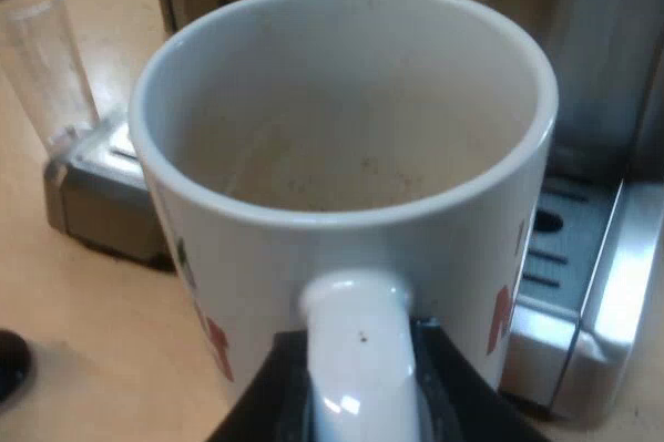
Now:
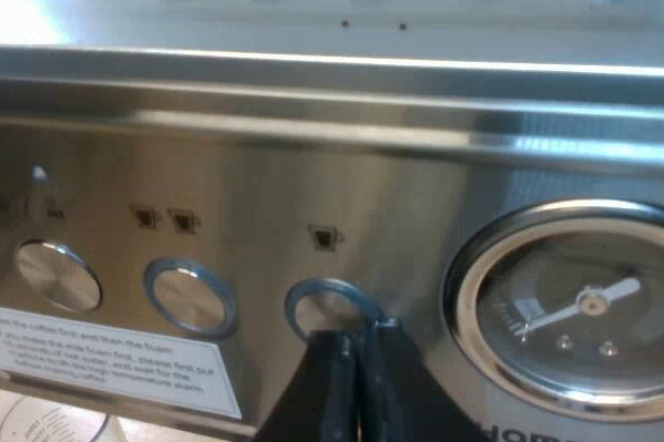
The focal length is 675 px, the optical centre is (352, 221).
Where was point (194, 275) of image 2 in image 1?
out of view
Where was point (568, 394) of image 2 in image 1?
out of view
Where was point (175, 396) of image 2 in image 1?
out of view
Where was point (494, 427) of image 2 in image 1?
out of view
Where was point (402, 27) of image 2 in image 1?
out of view
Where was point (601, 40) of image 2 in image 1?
out of view
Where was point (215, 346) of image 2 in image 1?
out of view
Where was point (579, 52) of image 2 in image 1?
out of view
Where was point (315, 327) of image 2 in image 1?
out of view
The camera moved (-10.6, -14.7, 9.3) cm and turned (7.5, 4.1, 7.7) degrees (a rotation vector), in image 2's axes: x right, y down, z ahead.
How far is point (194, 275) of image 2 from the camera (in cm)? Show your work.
Same point in image 1: out of view, so can't triangulate
Depth ≈ 13.2 cm
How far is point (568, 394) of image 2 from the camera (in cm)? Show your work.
Same point in image 1: out of view, so can't triangulate
Depth ≈ 12.2 cm
